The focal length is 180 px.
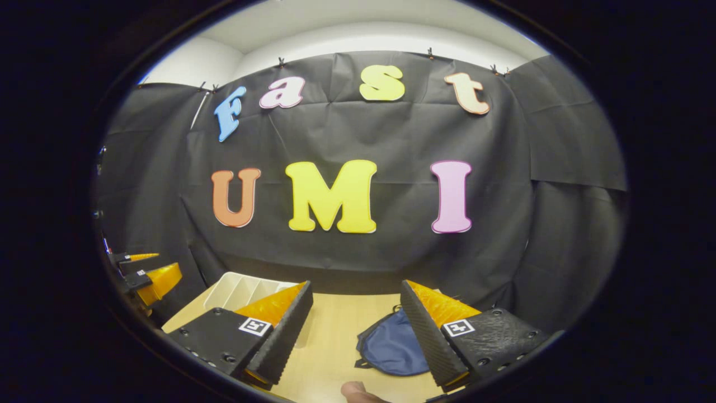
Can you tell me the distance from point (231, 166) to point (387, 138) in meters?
0.753

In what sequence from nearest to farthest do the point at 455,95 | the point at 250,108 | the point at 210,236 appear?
the point at 455,95
the point at 250,108
the point at 210,236

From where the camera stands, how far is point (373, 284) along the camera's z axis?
73.6 cm

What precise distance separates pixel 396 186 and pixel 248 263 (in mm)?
820

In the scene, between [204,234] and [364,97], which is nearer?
[364,97]

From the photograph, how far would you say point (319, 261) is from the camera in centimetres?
74.0

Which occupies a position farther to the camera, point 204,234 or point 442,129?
point 204,234

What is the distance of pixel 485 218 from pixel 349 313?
0.718 m

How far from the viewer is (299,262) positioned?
0.749 metres

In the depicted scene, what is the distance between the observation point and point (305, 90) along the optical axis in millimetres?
622

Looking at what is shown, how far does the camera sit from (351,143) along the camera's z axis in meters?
0.659

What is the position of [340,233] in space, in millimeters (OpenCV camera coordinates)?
(-53, 64, 722)

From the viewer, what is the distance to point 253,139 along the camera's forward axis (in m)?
0.698

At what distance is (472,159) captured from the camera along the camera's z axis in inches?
23.49

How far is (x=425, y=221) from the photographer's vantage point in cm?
66.6

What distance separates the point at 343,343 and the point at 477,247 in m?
0.684

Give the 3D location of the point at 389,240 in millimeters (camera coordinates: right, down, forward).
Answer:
(135, 97, 693)

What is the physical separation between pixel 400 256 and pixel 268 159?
72.6 cm

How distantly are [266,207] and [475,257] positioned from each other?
3.133ft

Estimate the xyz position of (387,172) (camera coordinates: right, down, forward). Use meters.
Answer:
(0.123, -0.197, 0.661)

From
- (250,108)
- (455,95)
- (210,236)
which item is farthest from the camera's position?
(210,236)

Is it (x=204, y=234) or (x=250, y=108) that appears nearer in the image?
(x=250, y=108)

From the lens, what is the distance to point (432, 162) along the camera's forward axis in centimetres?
63.4
